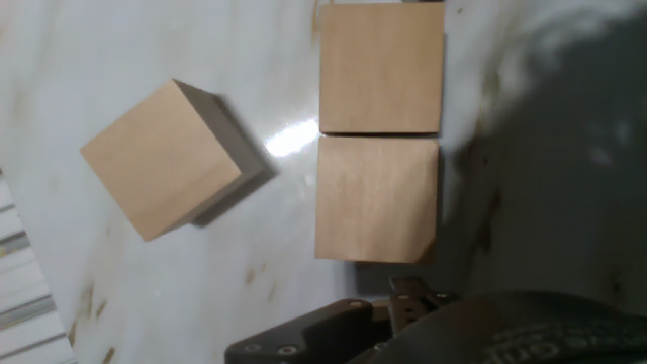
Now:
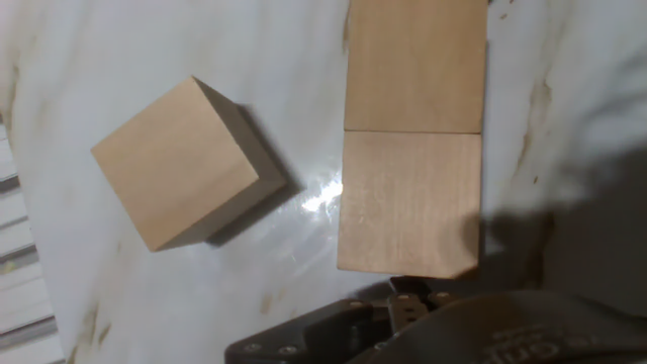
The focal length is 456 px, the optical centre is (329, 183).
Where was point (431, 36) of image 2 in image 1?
[394, 45]
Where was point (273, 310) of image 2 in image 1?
[256, 282]
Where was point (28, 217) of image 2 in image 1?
[15, 206]
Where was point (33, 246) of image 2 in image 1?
[23, 232]
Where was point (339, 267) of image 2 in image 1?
[317, 256]
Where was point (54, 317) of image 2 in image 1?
[50, 297]
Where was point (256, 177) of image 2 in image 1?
[238, 172]
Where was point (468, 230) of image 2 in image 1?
[426, 217]
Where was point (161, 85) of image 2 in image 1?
[135, 75]
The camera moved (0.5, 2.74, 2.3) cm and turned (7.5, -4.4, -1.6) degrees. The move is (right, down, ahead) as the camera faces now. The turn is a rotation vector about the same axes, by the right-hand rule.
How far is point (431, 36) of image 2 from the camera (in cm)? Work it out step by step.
In image 1: (394, 45)
Lens distortion: small
Corrected for the turn = (394, 45) rotated by (-7.5, 4.4, 1.6) degrees = (431, 109)
Shift in y = 109 − 36 = 73 px
Pixels from centre = 109 − 183 = -74 px
Depth = (focal length × move down − pixels from centre × move ahead) ÷ shift = (456 × 2.74 − (-74) × 2.3) ÷ 73 = (1249.44 − (-170.2)) ÷ 73 = 1419.64 ÷ 73 = 19.4 cm
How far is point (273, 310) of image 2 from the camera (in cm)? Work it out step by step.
In image 1: (256, 282)
Lens distortion: small
Corrected for the turn = (256, 282) rotated by (-7.5, 4.4, 1.6) degrees = (286, 344)
Shift in y = 344 − 310 = 34 px
Pixels from centre = 344 − 183 = 161 px
Depth = (focal length × move down − pixels from centre × move ahead) ÷ shift = (456 × 2.74 − 161 × 2.3) ÷ 34 = (1249.44 − 370.3) ÷ 34 = 879.14 ÷ 34 = 25.9 cm
